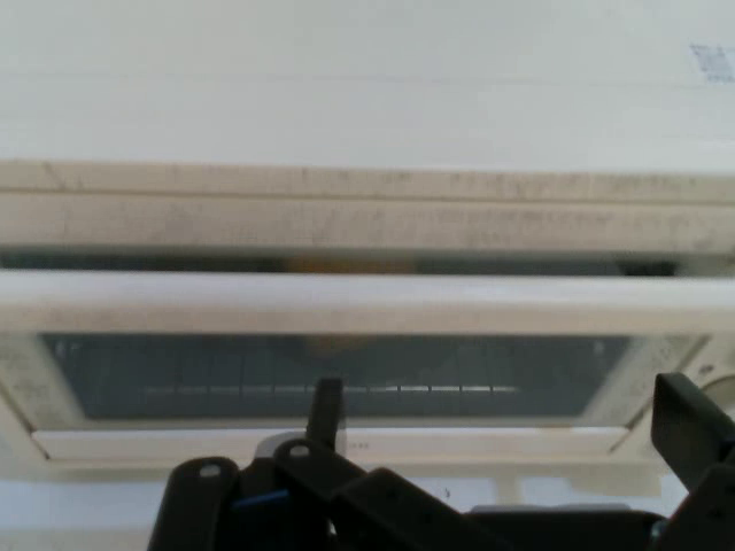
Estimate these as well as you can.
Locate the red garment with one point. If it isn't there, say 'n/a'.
n/a
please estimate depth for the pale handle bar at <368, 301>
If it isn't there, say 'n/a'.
~249 millimetres
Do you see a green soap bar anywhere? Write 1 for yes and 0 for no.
0
